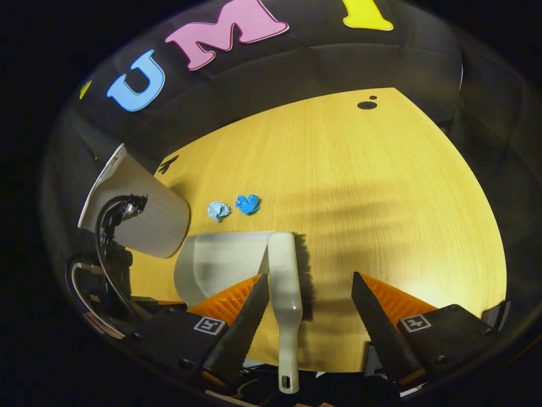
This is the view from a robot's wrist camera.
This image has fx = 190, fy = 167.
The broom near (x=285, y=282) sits 18.6 cm from the camera.
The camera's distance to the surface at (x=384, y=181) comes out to 24.5 cm.
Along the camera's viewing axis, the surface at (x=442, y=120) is 40.9 cm out.
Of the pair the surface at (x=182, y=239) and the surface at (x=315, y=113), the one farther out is the surface at (x=315, y=113).
